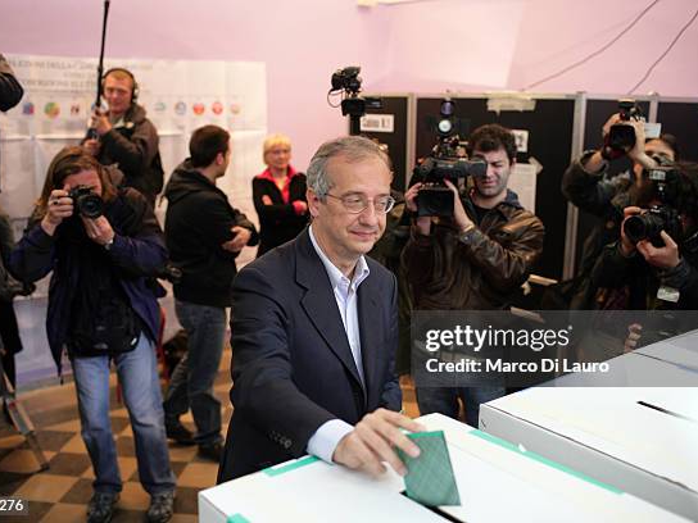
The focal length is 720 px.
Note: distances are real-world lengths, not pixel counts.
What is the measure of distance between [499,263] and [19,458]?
2428 millimetres

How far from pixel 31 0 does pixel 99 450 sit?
2613 millimetres

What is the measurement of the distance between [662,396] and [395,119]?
3588 millimetres

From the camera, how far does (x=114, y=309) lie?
8.72 feet

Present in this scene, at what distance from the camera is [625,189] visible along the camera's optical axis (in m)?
3.20

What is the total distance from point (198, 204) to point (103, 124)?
33.6 inches

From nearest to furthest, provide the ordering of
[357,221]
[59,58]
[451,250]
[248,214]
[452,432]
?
[452,432] < [357,221] < [451,250] < [59,58] < [248,214]

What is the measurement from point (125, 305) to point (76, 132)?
194cm

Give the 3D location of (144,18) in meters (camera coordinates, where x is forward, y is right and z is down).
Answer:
(4.46, -1.27, -1.51)

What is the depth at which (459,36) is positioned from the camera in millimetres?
5487

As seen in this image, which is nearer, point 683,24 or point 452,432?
point 452,432

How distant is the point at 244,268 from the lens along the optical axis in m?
1.58

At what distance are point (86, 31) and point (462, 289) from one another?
9.53 ft

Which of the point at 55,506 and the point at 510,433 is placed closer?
the point at 510,433

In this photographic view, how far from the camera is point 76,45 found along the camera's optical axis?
165 inches

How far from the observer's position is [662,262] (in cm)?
237

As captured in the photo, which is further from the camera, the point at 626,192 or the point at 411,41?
the point at 411,41

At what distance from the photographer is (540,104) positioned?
3.80 meters

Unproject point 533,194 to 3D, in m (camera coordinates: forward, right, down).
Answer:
(3.87, 0.98, -0.36)

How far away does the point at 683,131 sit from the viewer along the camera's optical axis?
3.94 metres

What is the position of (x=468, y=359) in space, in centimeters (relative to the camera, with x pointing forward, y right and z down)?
(266, 44, 36)

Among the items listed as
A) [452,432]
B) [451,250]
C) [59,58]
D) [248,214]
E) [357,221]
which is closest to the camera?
[452,432]

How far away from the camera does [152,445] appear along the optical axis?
110 inches
